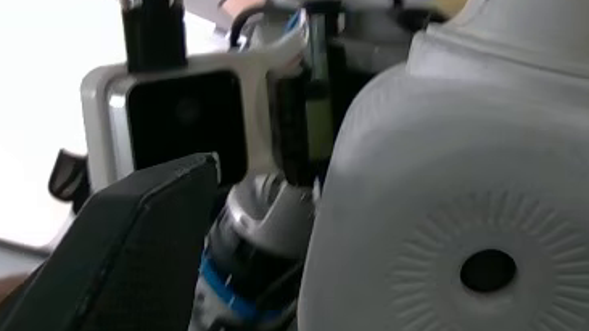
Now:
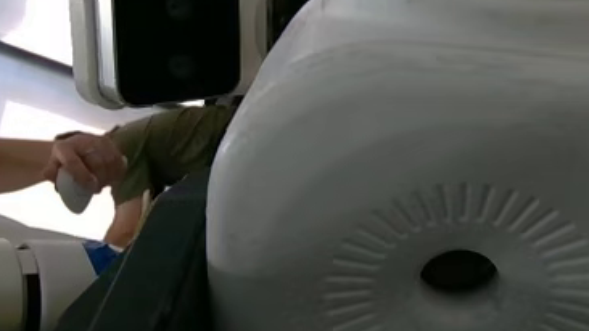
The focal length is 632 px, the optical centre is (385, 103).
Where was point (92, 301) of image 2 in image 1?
on the gripper
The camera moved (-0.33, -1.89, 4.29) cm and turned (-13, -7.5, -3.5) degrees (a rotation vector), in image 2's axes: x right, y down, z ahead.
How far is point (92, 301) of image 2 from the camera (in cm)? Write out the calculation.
Match in image 1: it moves with the camera, so can't triangulate
Depth by eye ≈ 6.6 cm
